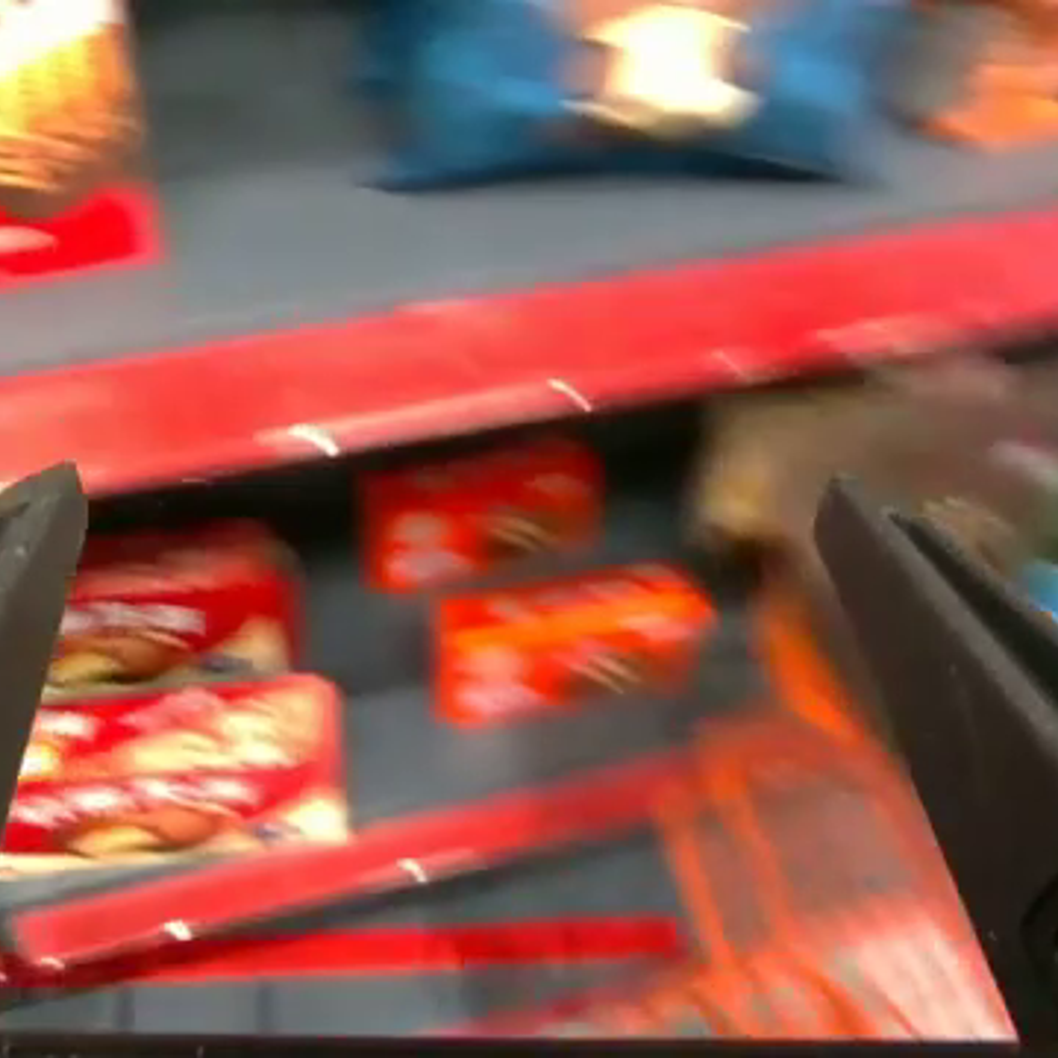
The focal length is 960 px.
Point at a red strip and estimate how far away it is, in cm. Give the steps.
Position in the image: (442, 841)
Edges: (12, 949), (665, 787)
Apparent size = sqrt((665 - 12)^2 + (949 - 787)^2) = 673 px
Physical size: about 43.5 cm
Distance from the camera = focal length * physical size / apparent size = 960 * 43.5 / 673 = 62.1 cm
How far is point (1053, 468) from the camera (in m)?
0.369
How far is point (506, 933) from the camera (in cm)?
92.3
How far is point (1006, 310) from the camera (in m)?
0.399
